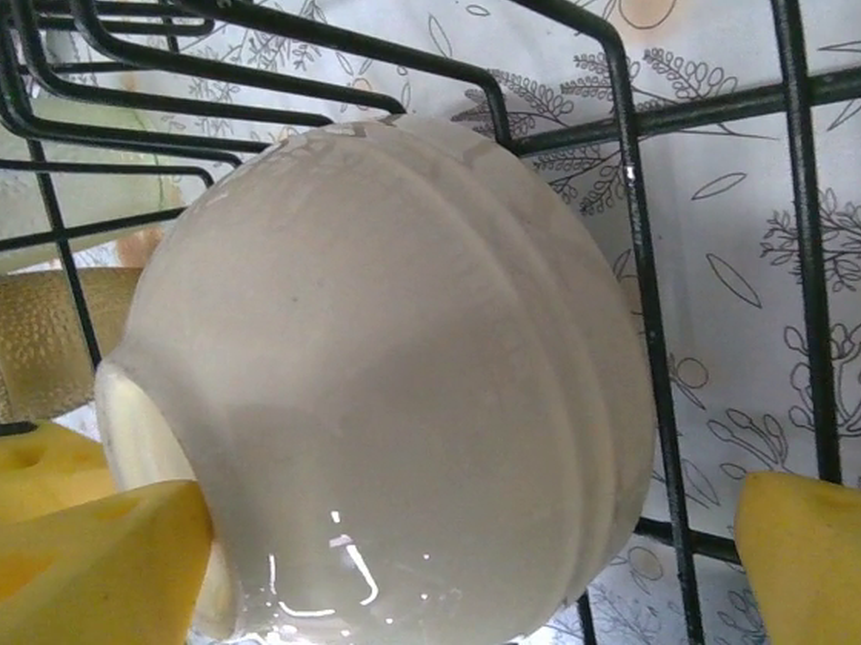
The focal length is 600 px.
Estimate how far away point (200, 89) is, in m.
0.24
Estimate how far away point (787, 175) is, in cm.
10.6
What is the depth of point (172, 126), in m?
0.26
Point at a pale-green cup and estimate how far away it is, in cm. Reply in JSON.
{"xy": [23, 200], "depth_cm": 23.6}
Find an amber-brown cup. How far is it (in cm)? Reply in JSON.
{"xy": [33, 337], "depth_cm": 25.9}
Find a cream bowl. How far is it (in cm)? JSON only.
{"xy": [386, 400], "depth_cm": 8.0}
